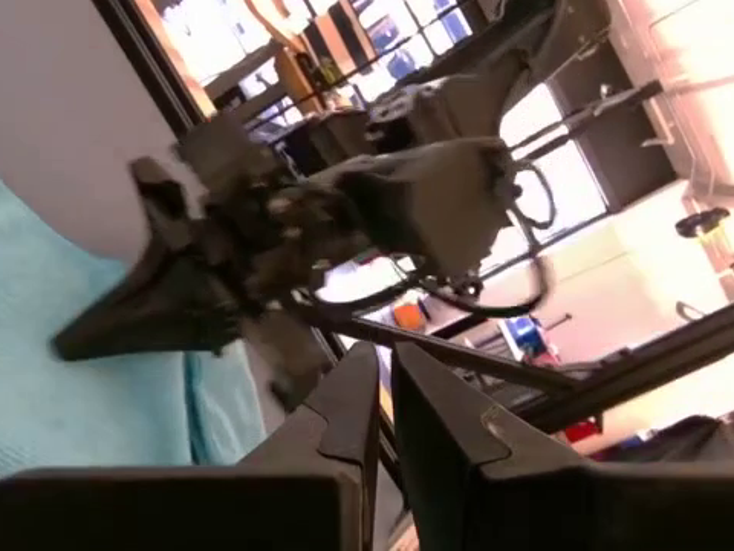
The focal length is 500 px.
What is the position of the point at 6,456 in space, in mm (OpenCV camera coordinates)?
(-150, 75, 194)

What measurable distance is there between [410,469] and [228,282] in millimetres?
187

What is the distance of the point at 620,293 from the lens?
13.079 feet

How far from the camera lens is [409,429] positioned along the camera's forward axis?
3.39 inches

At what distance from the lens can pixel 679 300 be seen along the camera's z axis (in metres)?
3.931

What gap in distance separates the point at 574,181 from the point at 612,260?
69.5 cm

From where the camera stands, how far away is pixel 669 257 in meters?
3.952

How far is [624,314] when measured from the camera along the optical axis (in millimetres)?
3972

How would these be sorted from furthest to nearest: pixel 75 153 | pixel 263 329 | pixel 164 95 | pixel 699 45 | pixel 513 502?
1. pixel 699 45
2. pixel 164 95
3. pixel 75 153
4. pixel 263 329
5. pixel 513 502

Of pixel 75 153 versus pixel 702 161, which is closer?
pixel 75 153

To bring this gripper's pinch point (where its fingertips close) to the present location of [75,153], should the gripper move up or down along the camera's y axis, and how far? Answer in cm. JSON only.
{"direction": "up", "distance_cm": 11.1}

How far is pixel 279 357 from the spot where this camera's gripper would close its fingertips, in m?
0.125

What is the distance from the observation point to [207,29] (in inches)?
96.09

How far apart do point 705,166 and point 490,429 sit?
4.582m

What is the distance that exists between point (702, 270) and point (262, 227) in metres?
4.515

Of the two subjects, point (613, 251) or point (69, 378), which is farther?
point (613, 251)

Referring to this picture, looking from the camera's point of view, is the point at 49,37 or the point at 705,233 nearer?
the point at 49,37

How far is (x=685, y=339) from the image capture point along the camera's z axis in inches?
20.74

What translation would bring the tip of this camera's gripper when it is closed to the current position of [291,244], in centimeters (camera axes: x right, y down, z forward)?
(-4.2, -3.6, 14.0)

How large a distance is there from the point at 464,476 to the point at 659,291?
14.745 ft

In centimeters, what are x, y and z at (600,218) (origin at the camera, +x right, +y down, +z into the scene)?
(183.4, -45.2, 402.1)

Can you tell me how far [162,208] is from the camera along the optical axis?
10.98 inches

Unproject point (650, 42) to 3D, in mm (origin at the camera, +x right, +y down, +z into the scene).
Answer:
(2125, -1754, 3840)

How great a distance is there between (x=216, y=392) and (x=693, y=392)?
4.339 meters

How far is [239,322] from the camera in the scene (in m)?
0.248

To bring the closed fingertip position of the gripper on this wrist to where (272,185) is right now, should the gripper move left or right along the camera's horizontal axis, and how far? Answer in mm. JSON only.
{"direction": "left", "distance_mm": 49}

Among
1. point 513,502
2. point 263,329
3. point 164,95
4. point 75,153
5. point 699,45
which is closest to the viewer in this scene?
point 513,502
